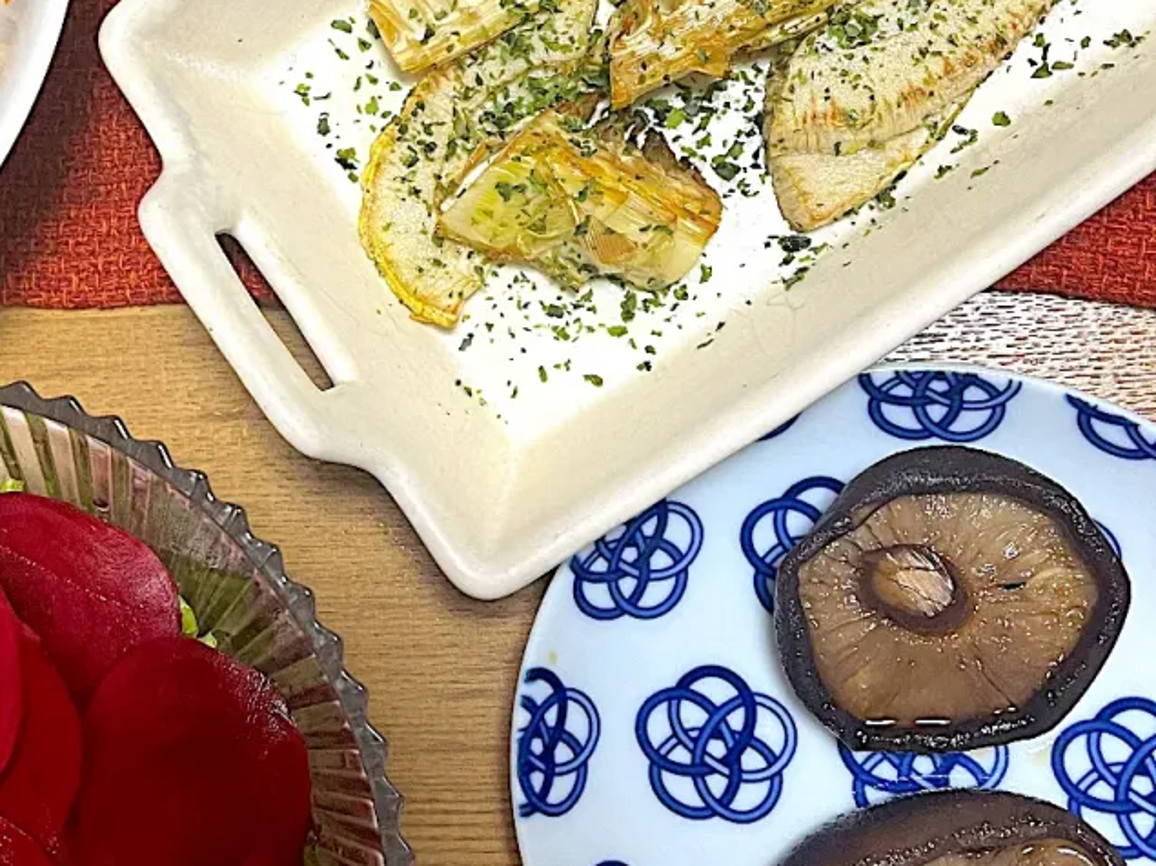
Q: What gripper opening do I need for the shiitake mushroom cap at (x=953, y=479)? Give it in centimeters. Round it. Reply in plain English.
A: The shiitake mushroom cap at (x=953, y=479) has a width of 6 cm.
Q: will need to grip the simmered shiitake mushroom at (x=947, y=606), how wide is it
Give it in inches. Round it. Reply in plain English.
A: To grasp the simmered shiitake mushroom at (x=947, y=606), the gripper must open about 3 in.
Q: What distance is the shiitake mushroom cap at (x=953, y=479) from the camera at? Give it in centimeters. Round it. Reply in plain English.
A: The distance from the camera to the shiitake mushroom cap at (x=953, y=479) is 49 cm.
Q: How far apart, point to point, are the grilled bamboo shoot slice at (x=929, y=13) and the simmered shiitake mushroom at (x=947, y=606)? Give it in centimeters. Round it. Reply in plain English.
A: Straight-line distance, the grilled bamboo shoot slice at (x=929, y=13) to the simmered shiitake mushroom at (x=947, y=606): 12 cm.
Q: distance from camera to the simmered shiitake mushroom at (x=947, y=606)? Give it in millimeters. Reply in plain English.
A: Measured from the camera, the simmered shiitake mushroom at (x=947, y=606) is 489 mm away.
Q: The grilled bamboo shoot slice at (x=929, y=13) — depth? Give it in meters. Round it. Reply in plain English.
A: In camera coordinates, the grilled bamboo shoot slice at (x=929, y=13) has a depth of 0.50 m.
